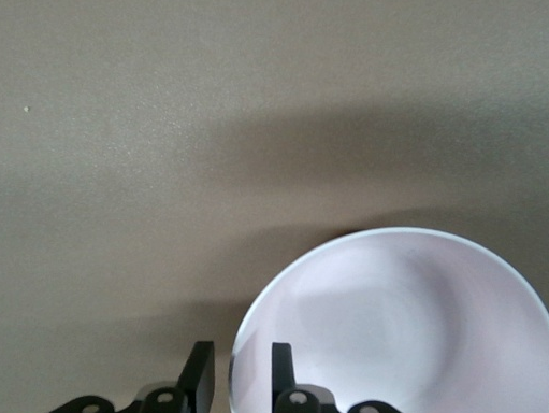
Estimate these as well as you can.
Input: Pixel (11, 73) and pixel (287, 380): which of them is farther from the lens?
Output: pixel (11, 73)
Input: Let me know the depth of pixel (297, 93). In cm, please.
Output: 17.5 cm
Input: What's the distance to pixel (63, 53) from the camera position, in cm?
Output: 17.5 cm
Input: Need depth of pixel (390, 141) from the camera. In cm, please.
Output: 17.7 cm
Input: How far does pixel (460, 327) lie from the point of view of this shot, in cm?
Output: 17.5 cm
